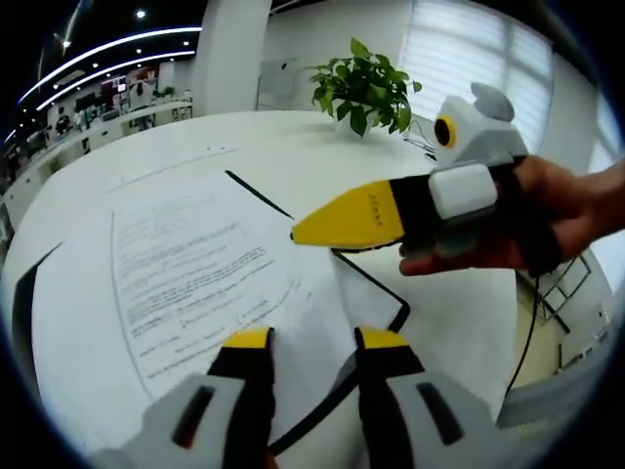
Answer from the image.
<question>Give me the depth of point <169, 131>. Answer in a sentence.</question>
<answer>The distance from the camera to point <169, 131> comes out to 532 millimeters.</answer>
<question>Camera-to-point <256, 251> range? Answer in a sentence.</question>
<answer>Relative to the camera, point <256, 251> sits at a depth of 173 millimeters.</answer>
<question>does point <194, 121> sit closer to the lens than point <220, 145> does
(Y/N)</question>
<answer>N.</answer>
